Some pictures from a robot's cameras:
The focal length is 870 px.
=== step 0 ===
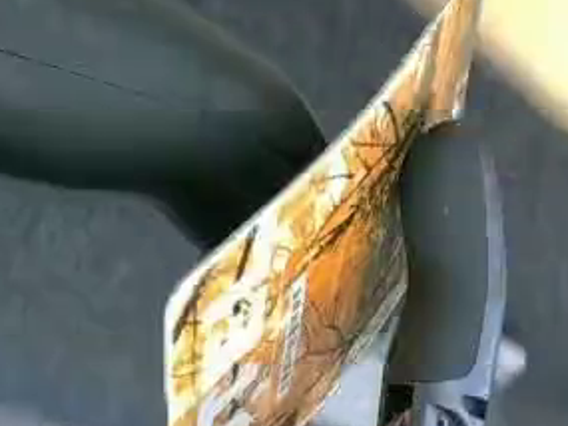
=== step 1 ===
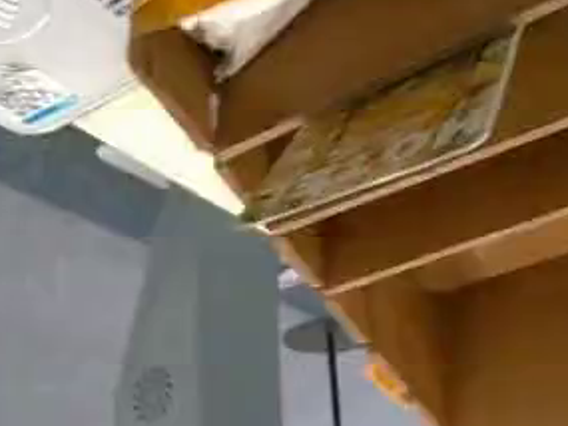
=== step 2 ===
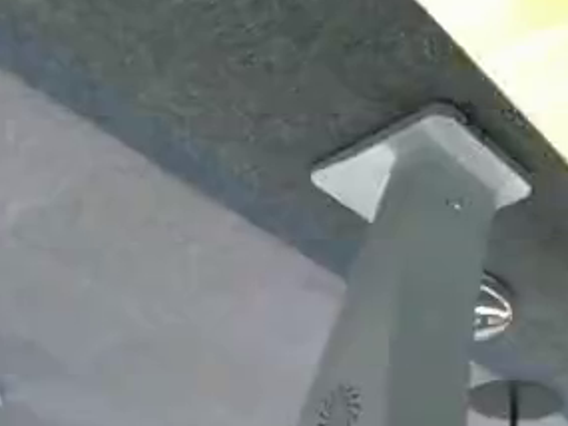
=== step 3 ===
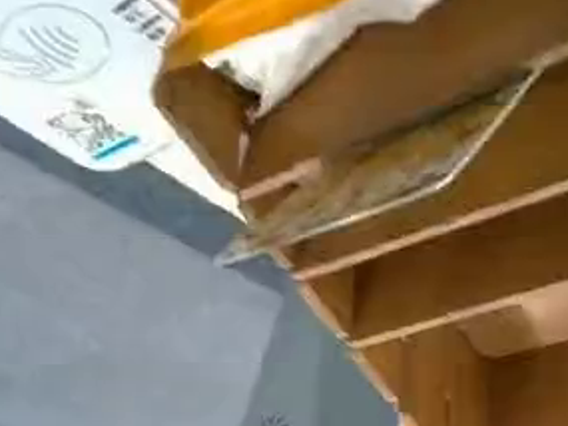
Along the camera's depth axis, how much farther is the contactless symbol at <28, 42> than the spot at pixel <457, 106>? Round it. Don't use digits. Eight centimetres.
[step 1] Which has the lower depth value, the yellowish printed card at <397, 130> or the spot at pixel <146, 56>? The yellowish printed card at <397, 130>.
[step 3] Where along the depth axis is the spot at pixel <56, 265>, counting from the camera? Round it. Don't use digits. Two hundred seven centimetres.
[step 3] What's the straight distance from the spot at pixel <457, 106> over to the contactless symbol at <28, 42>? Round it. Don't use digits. Fourteen centimetres.
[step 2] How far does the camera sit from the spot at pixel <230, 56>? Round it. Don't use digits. One hundred forty-nine centimetres.
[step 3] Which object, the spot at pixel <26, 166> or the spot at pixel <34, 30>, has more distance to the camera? The spot at pixel <26, 166>.
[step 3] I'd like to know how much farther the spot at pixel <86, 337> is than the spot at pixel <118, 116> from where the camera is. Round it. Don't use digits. Two hundred twelve centimetres.
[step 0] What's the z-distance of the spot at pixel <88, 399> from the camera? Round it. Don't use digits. One hundred fifty centimetres.
